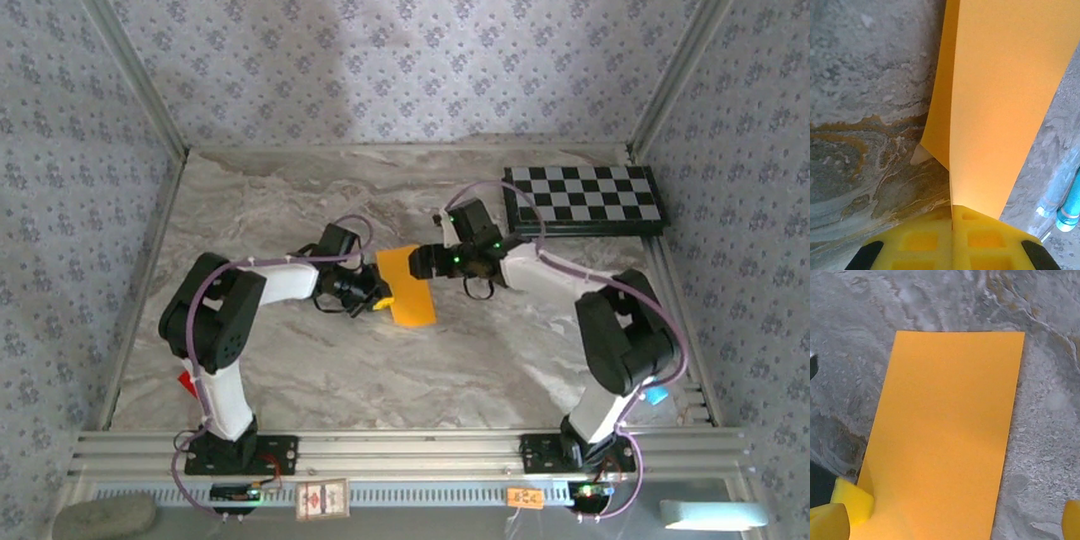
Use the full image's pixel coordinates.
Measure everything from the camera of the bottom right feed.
The remaining forward travel before the fingers are even with the paper at column 945, row 434 is 0.09 m.
